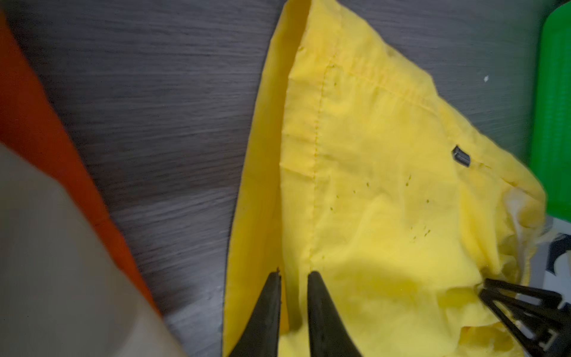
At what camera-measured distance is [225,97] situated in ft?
0.400

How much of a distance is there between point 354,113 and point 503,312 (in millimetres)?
322

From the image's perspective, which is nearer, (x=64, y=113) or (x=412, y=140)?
(x=64, y=113)

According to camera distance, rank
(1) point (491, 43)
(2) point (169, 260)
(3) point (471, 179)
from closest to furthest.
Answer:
(2) point (169, 260), (3) point (471, 179), (1) point (491, 43)

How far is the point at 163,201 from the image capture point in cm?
11.5

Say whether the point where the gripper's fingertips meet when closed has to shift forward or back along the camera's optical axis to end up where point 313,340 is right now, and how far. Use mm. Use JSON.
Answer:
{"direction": "back", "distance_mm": 28}

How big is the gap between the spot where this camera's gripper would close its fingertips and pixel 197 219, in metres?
0.070

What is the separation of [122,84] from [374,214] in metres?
0.163

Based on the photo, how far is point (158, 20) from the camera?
0.103 m

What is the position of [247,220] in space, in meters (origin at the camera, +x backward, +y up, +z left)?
(-0.135, -0.031, 0.030)

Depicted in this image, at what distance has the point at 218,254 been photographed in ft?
0.435

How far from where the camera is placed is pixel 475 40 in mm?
231

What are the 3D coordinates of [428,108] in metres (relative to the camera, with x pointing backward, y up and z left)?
(-0.171, 0.050, -0.116)

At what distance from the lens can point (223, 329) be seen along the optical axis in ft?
0.457

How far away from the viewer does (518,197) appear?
0.901 ft

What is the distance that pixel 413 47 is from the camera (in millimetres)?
177

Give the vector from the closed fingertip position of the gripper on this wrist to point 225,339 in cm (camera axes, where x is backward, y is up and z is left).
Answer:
(-4.5, -5.9, 4.5)

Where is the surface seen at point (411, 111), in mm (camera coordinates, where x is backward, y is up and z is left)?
(-159, 44, -95)

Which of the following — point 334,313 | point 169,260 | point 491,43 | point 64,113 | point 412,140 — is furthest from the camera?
point 491,43

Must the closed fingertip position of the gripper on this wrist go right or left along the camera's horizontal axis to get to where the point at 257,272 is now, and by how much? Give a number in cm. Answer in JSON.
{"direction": "left", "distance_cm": 2.3}

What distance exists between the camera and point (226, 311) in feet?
0.450

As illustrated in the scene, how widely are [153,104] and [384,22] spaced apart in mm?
172

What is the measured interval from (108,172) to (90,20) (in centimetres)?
6.7

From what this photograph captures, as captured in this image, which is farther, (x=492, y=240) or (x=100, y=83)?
(x=492, y=240)

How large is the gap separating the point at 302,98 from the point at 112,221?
0.411 ft

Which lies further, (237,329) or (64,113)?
(237,329)

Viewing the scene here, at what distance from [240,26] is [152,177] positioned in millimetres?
97
